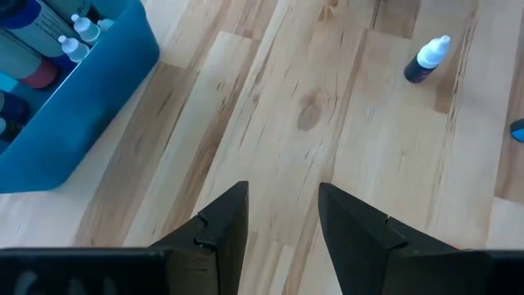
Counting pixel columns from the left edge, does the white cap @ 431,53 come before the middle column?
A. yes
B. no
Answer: B. no
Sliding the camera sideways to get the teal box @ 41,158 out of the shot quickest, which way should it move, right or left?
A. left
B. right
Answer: B. right
